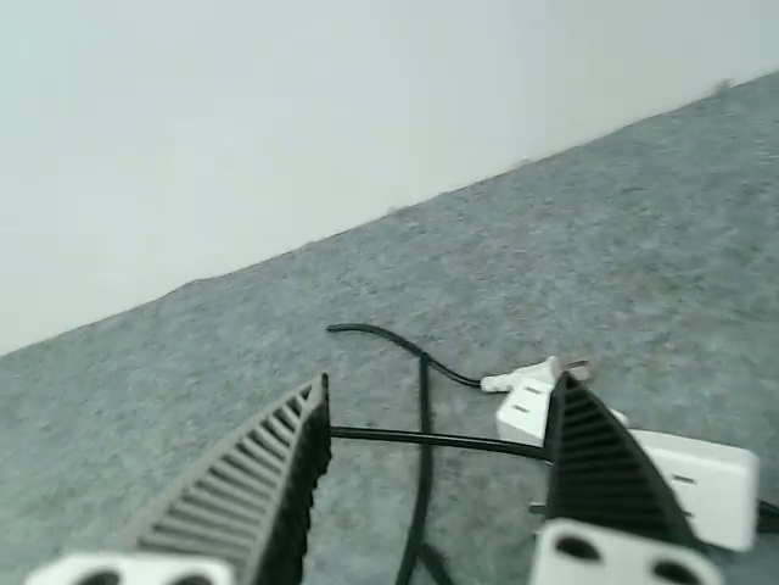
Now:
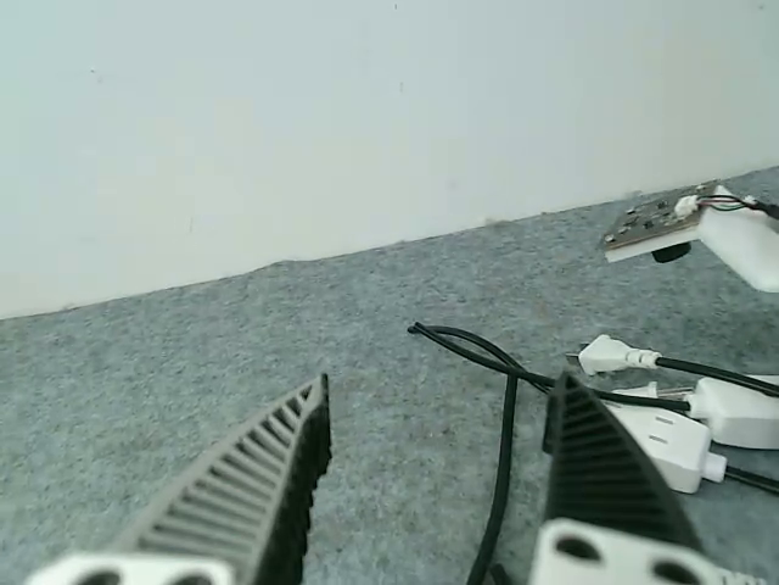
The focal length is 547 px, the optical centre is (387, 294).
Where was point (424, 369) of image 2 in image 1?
[343, 366]
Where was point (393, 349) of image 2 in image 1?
[312, 351]
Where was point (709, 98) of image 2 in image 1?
[576, 62]
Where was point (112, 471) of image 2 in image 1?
[38, 526]
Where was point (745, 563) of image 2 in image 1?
hidden
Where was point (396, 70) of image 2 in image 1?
[271, 73]
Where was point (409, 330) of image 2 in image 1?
[328, 330]
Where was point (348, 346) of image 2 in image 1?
[268, 356]
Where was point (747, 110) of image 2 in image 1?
[613, 68]
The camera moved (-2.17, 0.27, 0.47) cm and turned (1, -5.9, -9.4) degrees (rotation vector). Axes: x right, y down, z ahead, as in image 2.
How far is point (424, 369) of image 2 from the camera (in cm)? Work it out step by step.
In image 1: (343, 366)
Lens distortion: small
With the camera's turn undone = (343, 366) rotated by (-1, 5.9, 9.4) degrees = (387, 372)
Disparity in x = 387 − 424 = -37 px
Pixels from centre = 387 − 387 = 0 px
Depth = (focal length × move right − pixels from centre × move ahead) / disparity = (547 × (-2.17) − 0 × 0.47) / (-37) = (-1186.99 − 0) / (-37) = -1186.99 / (-37) = 32.1 cm
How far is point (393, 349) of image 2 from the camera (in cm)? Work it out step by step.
In image 1: (312, 351)
Lens distortion: small
With the camera's turn undone = (312, 351) rotated by (-1, 5.9, 9.4) degrees = (359, 352)
Disparity in x = 359 − 393 = -34 px
Pixels from centre = 359 − 387 = -28 px
Depth = (focal length × move right − pixels from centre × move ahead) / disparity = (547 × (-2.17) − (-28) × 0.47) / (-34) = (-1186.99 − (-13.16)) / (-34) = -1173.83 / (-34) = 34.5 cm
